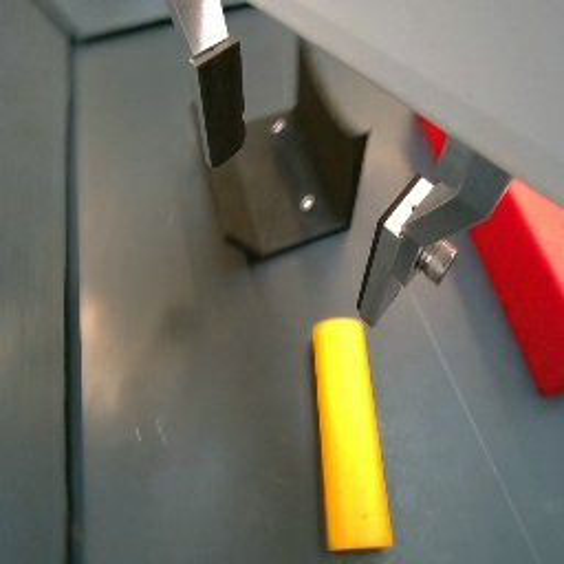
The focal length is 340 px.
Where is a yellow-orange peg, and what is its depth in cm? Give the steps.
Location: (358, 512)
Opposite edges: (319, 435), (376, 431)
Span in the image = √((376 - 319)² + (435 - 431)²) = 57 px
True span ≈ 3.3 cm
Distance = focal length · true span / span in the image = 340 · 3.3 / 57 = 19.7 cm
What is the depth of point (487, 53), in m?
0.05
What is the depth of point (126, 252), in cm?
27.9
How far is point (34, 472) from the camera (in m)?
0.19
